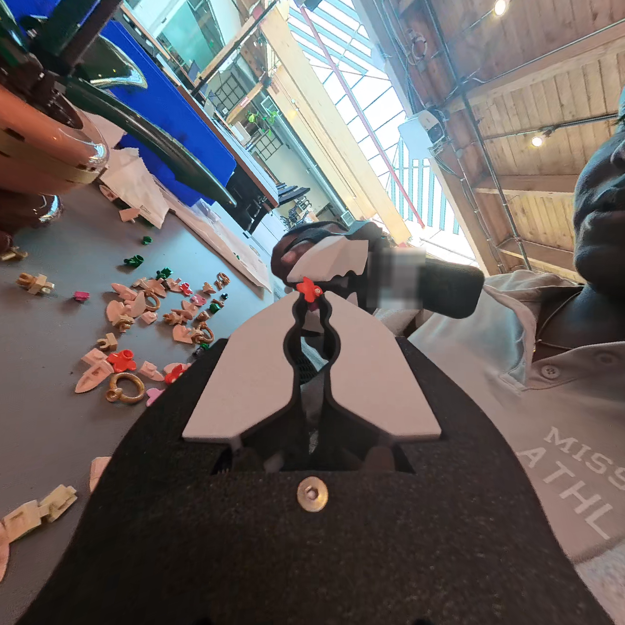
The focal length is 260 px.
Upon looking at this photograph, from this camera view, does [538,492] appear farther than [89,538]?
Yes

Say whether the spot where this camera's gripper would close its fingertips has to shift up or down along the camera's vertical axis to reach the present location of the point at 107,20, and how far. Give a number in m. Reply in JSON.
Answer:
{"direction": "up", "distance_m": 0.126}

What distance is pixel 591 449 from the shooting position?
17.3 cm

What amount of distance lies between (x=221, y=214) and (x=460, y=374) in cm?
56.5

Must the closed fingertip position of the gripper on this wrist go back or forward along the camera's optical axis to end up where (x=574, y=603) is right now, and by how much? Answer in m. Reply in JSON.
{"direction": "back", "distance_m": 0.104}

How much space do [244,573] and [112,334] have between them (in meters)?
0.167

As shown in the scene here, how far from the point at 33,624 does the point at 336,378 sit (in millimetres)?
68

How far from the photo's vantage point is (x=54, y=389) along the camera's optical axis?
0.386 feet

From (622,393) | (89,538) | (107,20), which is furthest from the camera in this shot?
(622,393)

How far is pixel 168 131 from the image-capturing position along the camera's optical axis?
35.8 cm

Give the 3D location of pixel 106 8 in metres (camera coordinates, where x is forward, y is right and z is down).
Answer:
(0.118, -0.092, -0.137)

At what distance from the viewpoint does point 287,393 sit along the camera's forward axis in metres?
0.074

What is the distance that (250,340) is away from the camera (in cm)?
9.4

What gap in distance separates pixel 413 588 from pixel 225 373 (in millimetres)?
63

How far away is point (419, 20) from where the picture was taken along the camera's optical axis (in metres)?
3.150

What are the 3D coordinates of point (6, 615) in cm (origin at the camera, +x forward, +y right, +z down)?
(7.3, -8.6, 8.5)

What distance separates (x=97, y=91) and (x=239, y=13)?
6.904 meters

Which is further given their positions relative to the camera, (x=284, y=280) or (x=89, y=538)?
(x=284, y=280)

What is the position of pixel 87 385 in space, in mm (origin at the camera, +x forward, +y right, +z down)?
(128, -110, 35)

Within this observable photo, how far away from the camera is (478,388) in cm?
23.2

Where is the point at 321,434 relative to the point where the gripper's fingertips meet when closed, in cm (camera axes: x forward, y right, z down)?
(13.1, 0.9, 13.7)

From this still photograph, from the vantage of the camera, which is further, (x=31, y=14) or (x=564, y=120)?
(x=564, y=120)

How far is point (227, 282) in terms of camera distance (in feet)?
1.153

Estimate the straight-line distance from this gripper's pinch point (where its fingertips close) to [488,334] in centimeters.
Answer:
22.5

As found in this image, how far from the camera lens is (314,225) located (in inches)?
7.37

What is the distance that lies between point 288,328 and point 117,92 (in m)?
0.426

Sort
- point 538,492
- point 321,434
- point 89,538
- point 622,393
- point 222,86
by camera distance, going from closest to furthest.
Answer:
point 89,538 → point 538,492 → point 622,393 → point 321,434 → point 222,86
